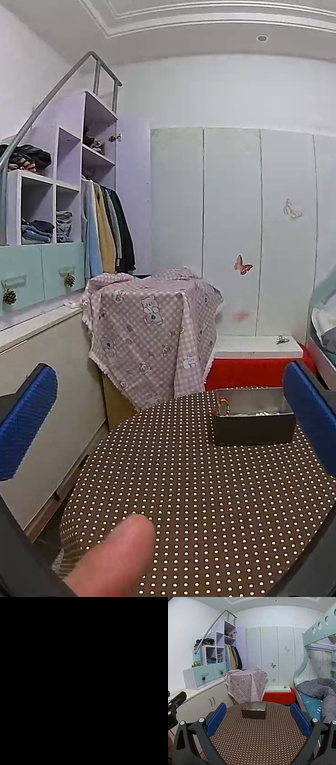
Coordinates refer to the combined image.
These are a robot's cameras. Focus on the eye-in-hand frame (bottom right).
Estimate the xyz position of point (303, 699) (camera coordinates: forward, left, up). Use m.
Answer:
(1.021, -0.789, -0.284)

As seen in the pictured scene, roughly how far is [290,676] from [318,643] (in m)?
1.01

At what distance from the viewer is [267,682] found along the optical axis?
189.6 centimetres

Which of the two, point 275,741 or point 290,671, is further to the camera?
point 290,671

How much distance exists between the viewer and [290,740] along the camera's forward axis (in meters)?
0.24

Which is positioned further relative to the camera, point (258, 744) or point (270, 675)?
point (270, 675)

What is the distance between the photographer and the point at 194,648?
3.247 ft

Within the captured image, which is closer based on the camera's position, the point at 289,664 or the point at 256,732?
the point at 256,732

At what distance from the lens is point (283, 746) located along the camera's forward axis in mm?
226

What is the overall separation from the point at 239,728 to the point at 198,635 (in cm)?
160.5

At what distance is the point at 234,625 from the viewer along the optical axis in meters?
1.65

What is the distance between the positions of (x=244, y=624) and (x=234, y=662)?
1083mm

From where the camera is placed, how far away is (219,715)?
0.296 ft

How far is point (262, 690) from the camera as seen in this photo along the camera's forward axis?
62.76 inches

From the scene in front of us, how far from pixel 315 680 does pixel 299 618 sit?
1.54 meters

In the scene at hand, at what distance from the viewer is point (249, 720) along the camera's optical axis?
1.404 feet

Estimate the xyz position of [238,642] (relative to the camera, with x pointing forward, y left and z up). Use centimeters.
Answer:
(174.1, 32.7, 93.0)
